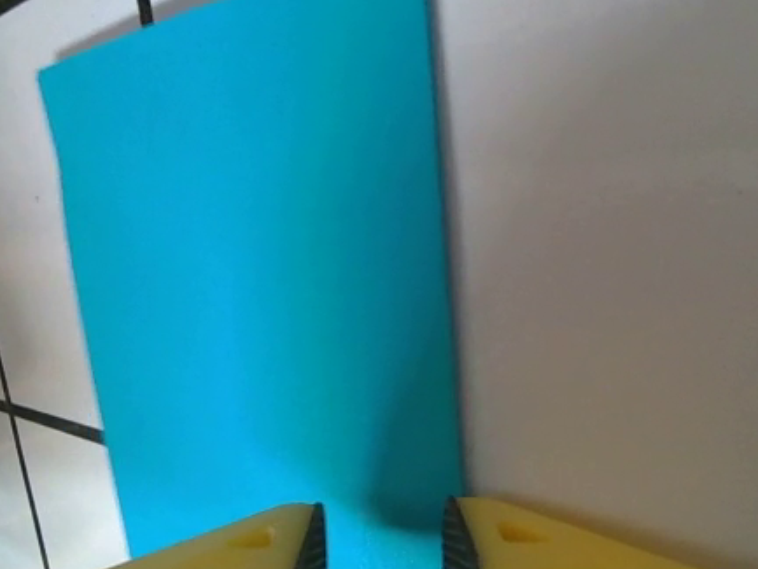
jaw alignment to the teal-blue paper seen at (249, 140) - Left 0.020 m, then up 0.045 m
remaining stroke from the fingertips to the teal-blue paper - 0.034 m
